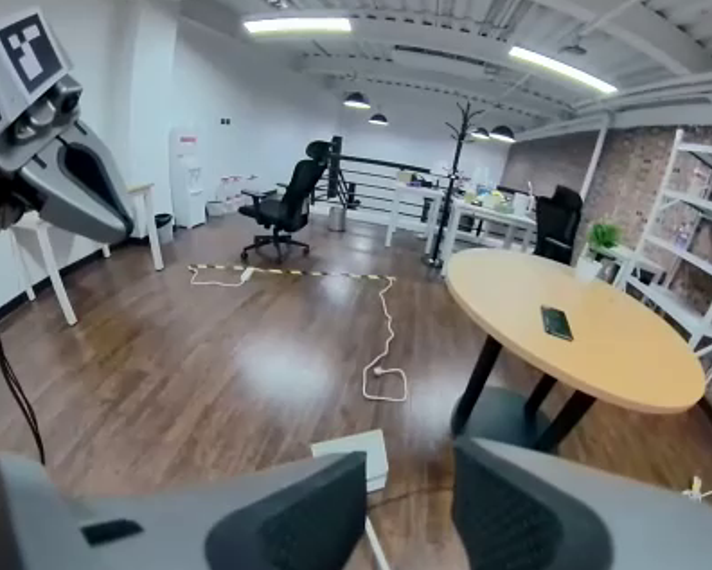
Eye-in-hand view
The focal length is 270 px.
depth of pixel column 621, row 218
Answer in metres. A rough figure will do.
2.5 metres
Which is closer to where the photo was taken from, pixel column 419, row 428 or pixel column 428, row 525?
Pixel column 428, row 525
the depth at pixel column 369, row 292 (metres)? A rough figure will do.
2.2 metres
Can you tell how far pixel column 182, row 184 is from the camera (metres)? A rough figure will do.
3.1 metres
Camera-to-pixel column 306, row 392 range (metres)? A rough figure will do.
1.3 metres
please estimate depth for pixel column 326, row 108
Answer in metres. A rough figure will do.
6.2 metres
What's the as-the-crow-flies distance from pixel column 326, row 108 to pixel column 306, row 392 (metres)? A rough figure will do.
7.0 metres
